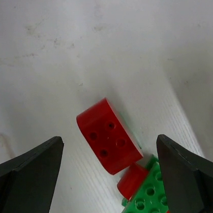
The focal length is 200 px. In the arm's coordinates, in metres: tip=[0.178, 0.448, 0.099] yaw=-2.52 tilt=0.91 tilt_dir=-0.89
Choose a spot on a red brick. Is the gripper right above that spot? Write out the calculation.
Red brick: at (107, 136)
Spot straight below the gripper: (111, 138)
Error right in the image ≈ -0.003 m
Error up in the image ≈ 0.001 m
Image right, in the arm's axes = (cos(yaw), sin(yaw)) = (cos(-2.52), sin(-2.52)) = (-0.813, -0.582)
Image up, in the arm's axes = (-sin(yaw), cos(yaw)) = (0.582, -0.813)
Move = error right · image right + error up · image up = -0.003 · (-0.813, -0.582) + 0.001 · (0.582, -0.813) = (0.003, 0.001) m
New position = tip + move = (0.178, 0.448) + (0.003, 0.001) = (0.181, 0.449) m
Length of the move = √(0.003² + 0.001²) = 0.003 m
Lined up (within 0.02 m)? 0.003 < 0.02, so yes
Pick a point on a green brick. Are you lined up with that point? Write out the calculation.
Green brick: at (148, 207)
Spot straight below the gripper: (111, 138)
Error right in the image ≈ 0.031 m
Error up in the image ≈ -0.065 m
Image right, in the arm's axes = (cos(yaw), sin(yaw)) = (cos(-2.52), sin(-2.52)) = (-0.813, -0.582)
Image up, in the arm's axes = (-sin(yaw), cos(yaw)) = (0.582, -0.813)
Move = error right · image right + error up · image up = 0.031 · (-0.813, -0.582) + (-0.065) · (0.582, -0.813) = (-0.063, 0.035) m
New position = tip + move = (0.178, 0.448) + (-0.063, 0.035) = (0.115, 0.483) m
Length of the move = √((-0.063)² + 0.035²) = 0.072 m
Lined up (within 0.02 m)? 0.072 ≥ 0.02, so no
